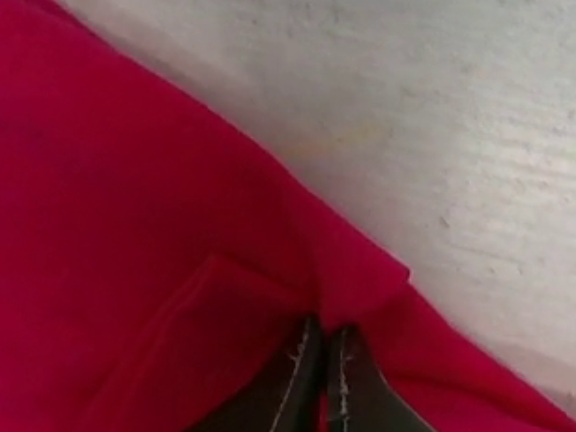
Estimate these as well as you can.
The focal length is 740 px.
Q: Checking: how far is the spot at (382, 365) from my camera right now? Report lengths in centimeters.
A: approx. 15.4 centimeters
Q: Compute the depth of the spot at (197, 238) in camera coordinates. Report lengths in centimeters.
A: approx. 14.6 centimeters
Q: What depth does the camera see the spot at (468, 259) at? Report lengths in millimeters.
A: approx. 147 millimeters
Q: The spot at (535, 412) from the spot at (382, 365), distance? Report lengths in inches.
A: approx. 1.5 inches
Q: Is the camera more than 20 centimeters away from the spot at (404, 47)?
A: no
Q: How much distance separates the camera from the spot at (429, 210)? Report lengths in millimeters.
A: approx. 144 millimeters
